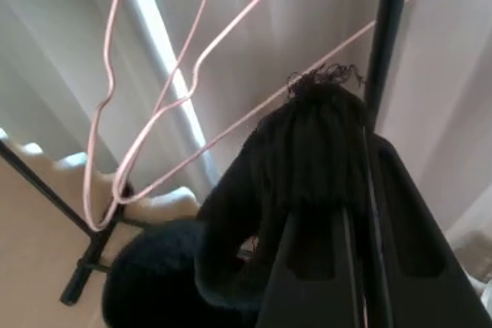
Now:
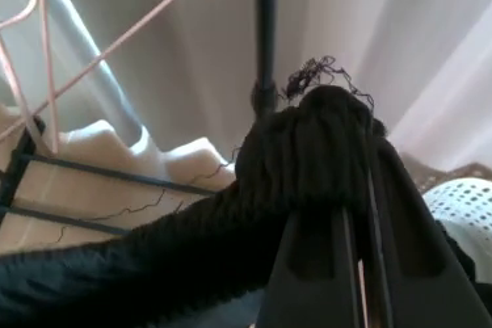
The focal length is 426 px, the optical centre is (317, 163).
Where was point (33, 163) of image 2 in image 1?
[120, 224]
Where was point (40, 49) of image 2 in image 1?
[143, 124]
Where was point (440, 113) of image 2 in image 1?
out of view
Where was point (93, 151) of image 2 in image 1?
[174, 216]
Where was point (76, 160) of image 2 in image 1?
[159, 224]
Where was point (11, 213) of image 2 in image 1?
[96, 270]
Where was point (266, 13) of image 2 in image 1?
[374, 104]
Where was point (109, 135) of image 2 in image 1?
[189, 202]
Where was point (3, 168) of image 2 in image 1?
[94, 229]
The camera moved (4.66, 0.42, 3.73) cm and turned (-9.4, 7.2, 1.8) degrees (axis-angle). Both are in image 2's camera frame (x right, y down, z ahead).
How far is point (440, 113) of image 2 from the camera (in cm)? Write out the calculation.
In image 1: out of view, so can't triangulate
Depth by eye ≈ 89.2 cm
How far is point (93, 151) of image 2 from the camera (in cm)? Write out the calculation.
In image 1: (174, 216)
Lens distortion: small
With the camera's turn undone = (174, 216) rotated by (9.4, -7.2, -1.8) degrees = (114, 152)
Disparity in x = 114 - 93 = 21 px
Pixels from centre = 114 - 317 = -203 px
Depth = (focal length × move right - pixels from centre × move ahead) / disparity = (426 × 4.66 - (-203) × 3.73) / 21 = (1985.16 - (-757.19)) / 21 = 2742.35 / 21 = 130.6 cm
